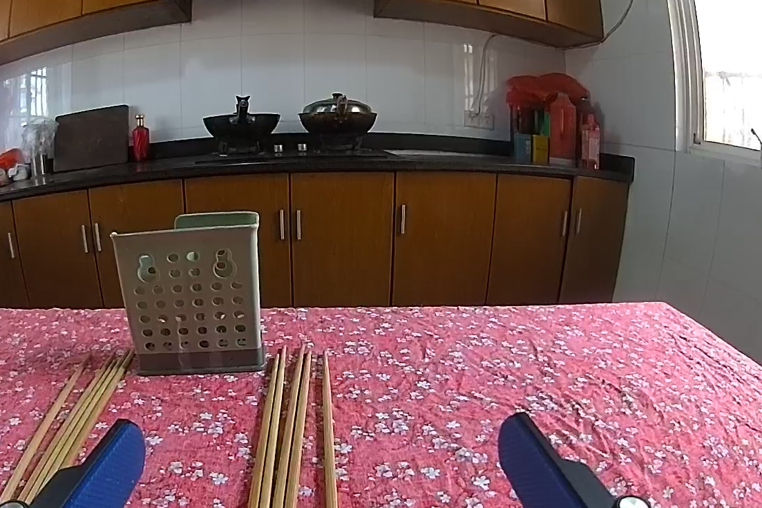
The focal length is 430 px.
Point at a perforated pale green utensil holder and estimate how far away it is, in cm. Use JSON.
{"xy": [191, 277], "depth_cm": 36.8}
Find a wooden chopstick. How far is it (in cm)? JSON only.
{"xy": [306, 377], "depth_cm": 39.3}
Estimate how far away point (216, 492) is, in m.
0.26
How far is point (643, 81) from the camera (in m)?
1.34
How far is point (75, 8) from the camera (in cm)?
128.3
